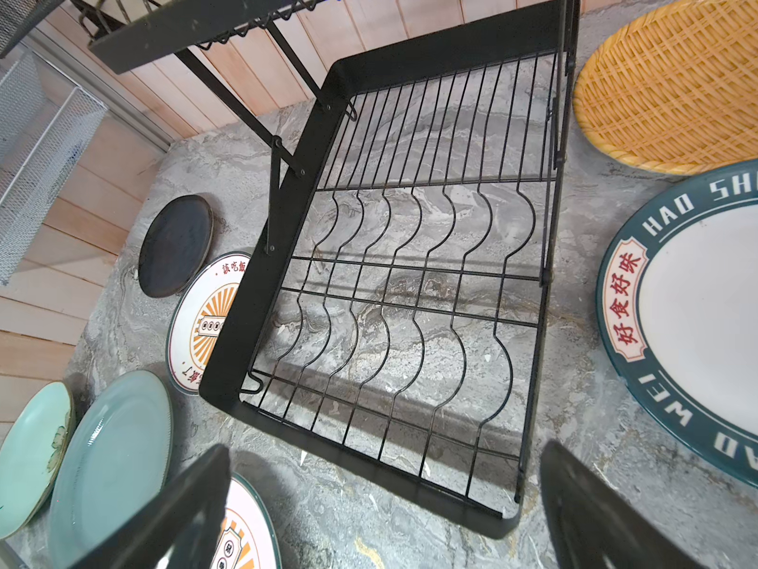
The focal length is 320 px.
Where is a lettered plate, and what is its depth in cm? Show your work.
Pixel: (729, 301)
Opposite edges: (728, 167), (728, 472)
Size in the image = 472 − 167 = 305 px
Physical size ≈ 18.9 cm
Depth = focal length × physical size ÷ size in the image = 320 × 18.9 ÷ 305 = 19.8 cm
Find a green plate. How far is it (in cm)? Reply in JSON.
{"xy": [116, 457], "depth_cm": 41.7}
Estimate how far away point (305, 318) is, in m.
0.371
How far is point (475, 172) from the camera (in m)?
0.340
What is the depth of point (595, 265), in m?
0.259
